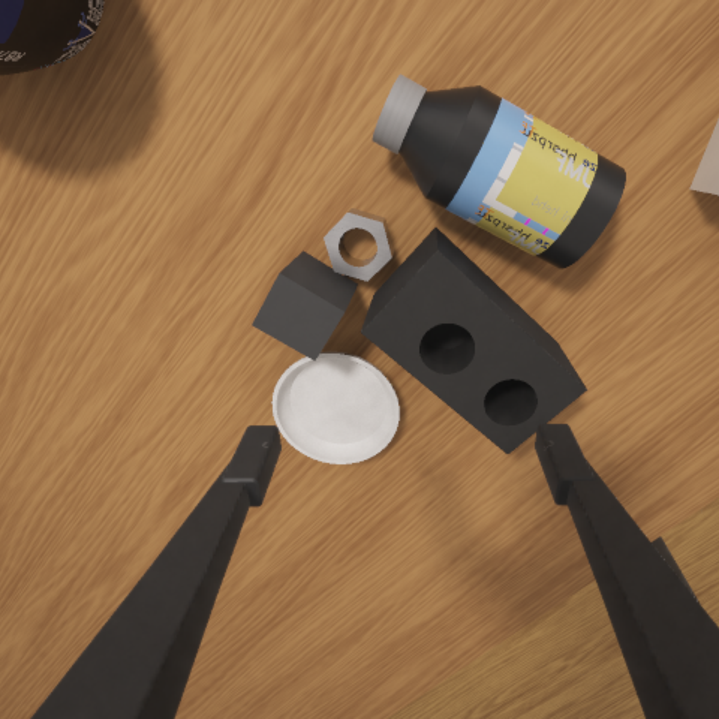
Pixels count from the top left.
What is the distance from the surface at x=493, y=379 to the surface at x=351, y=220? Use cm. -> 11
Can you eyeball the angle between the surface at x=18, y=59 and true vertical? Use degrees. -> 7
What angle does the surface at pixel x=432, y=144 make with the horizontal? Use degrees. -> 34
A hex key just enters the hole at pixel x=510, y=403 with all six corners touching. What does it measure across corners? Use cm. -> 3
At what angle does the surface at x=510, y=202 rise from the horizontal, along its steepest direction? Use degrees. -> 21
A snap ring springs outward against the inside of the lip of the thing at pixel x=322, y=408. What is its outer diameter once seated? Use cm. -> 7
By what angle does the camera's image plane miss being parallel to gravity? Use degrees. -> 64
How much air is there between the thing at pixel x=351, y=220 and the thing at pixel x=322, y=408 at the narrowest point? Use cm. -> 5
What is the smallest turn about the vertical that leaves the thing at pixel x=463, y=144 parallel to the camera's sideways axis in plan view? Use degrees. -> 24
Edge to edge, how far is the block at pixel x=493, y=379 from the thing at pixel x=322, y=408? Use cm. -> 3
